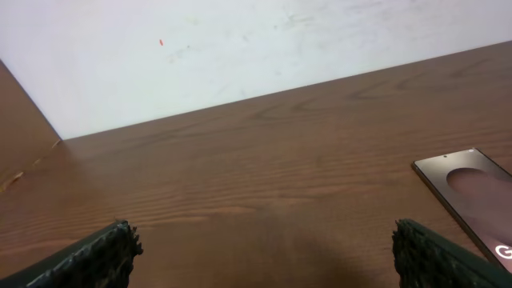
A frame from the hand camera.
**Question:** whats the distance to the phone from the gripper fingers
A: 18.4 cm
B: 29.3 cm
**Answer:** B

